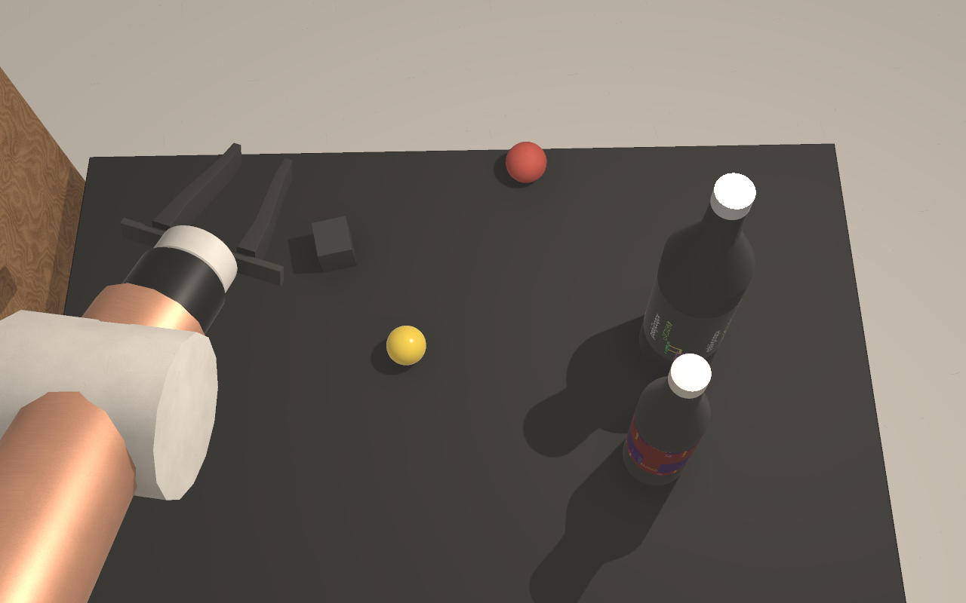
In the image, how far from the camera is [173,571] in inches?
38.44

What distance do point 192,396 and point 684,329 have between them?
1.440ft

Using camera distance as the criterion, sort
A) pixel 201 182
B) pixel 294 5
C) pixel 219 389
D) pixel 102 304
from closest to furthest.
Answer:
pixel 102 304 < pixel 201 182 < pixel 219 389 < pixel 294 5

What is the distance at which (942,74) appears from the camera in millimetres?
2247

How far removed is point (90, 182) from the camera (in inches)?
45.03

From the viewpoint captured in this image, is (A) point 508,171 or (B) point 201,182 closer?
(B) point 201,182

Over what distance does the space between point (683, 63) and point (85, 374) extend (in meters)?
1.856

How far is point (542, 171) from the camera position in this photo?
110.4cm

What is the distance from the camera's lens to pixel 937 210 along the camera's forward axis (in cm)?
212.1

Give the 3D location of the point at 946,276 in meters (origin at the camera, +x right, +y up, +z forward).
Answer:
(0.896, 0.049, 2.064)

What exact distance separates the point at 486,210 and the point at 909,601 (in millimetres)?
1185

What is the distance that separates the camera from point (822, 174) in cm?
112.1

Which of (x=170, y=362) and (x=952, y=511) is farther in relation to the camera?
(x=952, y=511)

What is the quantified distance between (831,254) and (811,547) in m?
0.301

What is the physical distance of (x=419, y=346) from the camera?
102.4cm

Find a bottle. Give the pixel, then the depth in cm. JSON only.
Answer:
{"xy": [669, 422], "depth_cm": 84.9}

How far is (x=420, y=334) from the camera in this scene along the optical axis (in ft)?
3.383

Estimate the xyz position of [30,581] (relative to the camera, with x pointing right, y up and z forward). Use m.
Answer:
(-0.225, -0.140, 0.531)
